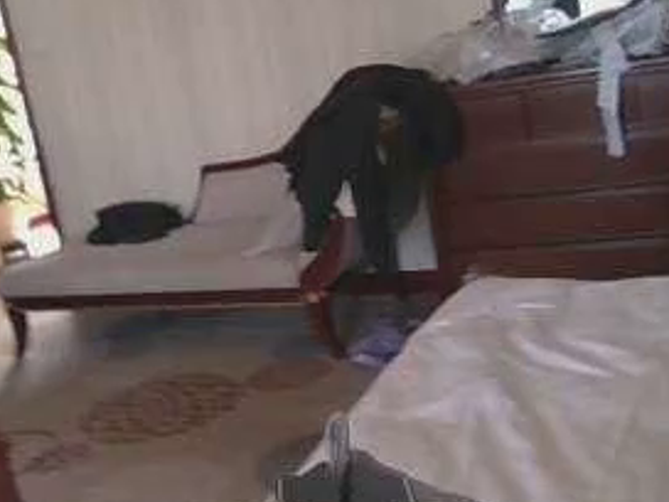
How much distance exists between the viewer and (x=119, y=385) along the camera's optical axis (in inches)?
144.10

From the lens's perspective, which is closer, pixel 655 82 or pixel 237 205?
pixel 655 82

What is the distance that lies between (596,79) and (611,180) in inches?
13.22

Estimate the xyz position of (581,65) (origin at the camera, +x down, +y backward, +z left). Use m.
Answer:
(-0.603, -3.179, -0.800)

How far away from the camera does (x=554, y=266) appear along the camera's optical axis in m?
3.382

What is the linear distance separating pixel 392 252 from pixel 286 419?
682 millimetres

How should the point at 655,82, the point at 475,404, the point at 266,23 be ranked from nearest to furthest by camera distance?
1. the point at 475,404
2. the point at 655,82
3. the point at 266,23

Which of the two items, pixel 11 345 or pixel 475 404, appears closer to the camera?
pixel 475 404

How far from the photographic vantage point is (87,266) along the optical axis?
13.293 feet

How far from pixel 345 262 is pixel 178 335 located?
103.8cm

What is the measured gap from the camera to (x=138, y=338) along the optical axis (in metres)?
4.186

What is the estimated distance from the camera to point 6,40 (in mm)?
4703

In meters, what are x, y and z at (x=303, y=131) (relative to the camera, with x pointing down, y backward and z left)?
(-0.421, -3.426, 0.112)

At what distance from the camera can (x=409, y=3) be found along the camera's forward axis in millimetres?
3847

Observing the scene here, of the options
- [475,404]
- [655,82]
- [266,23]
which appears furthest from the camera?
[266,23]

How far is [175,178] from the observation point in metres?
4.544

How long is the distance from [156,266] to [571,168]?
1.649 meters

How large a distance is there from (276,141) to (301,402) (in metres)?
1.462

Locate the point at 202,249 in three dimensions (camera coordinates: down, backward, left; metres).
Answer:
(-0.003, -3.904, 0.537)

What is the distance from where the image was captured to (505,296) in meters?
1.825

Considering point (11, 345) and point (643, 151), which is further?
point (11, 345)

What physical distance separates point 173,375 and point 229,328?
0.512m

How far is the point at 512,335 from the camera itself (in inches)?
65.23
